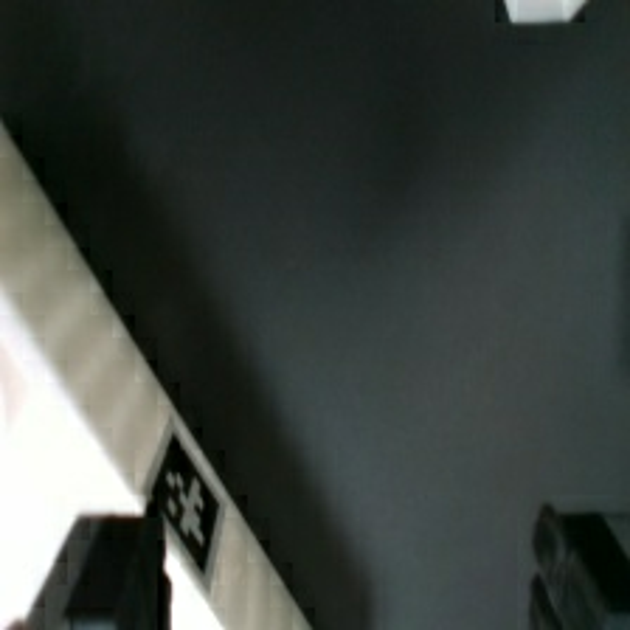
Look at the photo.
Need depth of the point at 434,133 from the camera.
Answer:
Roughly 12.8 centimetres from the viewpoint.
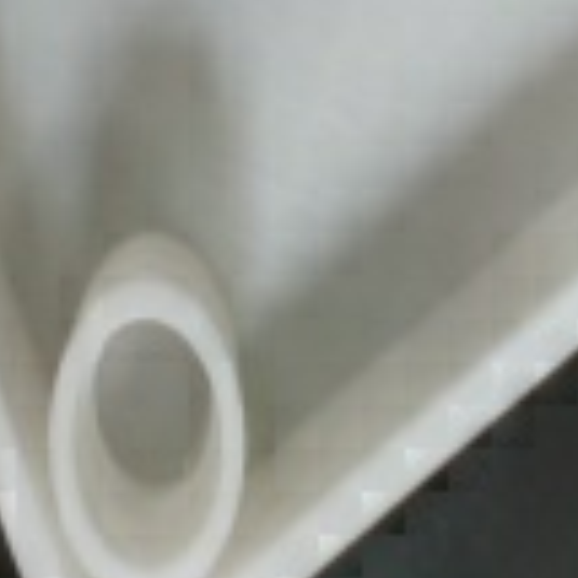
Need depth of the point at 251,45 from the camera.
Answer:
Roughly 15.8 centimetres from the viewpoint.
